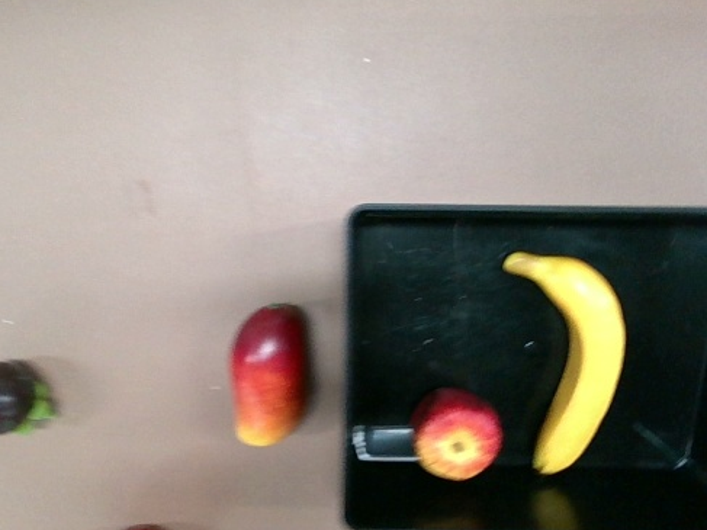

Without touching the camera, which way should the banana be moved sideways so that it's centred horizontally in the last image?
left

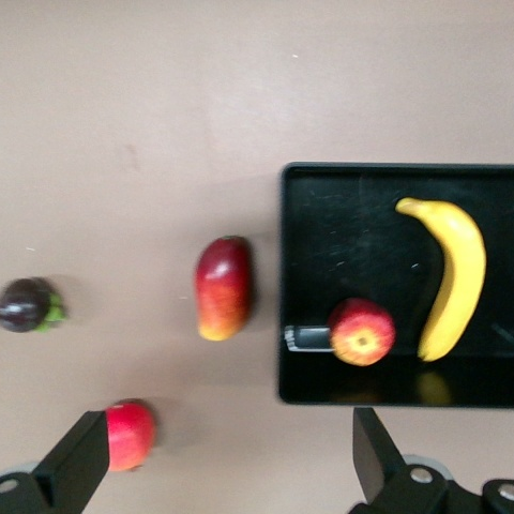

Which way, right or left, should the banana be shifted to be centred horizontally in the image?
left

